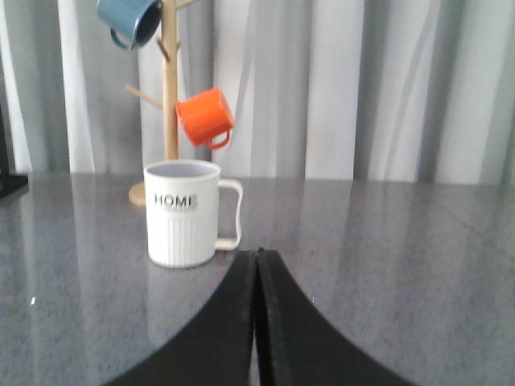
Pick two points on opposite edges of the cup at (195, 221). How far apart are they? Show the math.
True size ≈ 12.3 cm
Edges: (192, 160), (198, 264)
Size in the image = √((198 − 192)² + (264 − 160)²) = 104 px
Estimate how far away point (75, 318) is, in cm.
34.0
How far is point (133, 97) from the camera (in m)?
0.765
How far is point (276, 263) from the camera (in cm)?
10.2
